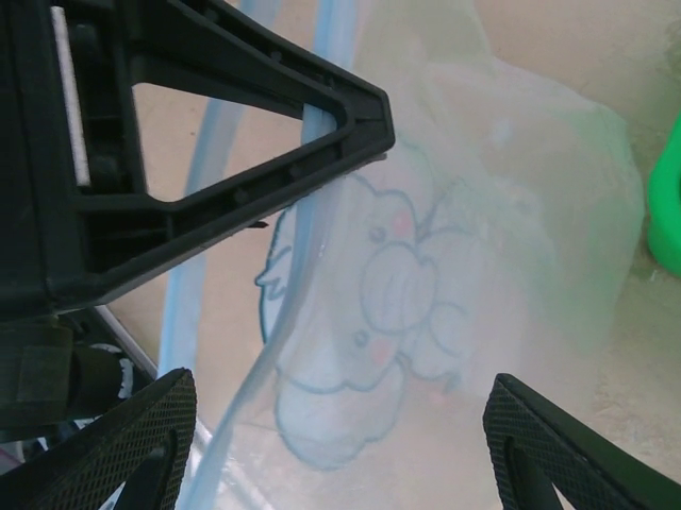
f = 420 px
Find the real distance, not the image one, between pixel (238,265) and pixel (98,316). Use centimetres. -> 15.4 centimetres
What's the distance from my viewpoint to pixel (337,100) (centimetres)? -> 9.9 centimetres
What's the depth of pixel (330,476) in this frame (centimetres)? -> 33.6 centimetres
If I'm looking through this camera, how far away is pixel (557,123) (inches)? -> 15.1 inches
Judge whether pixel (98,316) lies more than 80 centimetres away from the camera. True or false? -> false
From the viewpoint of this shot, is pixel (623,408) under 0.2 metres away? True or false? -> false
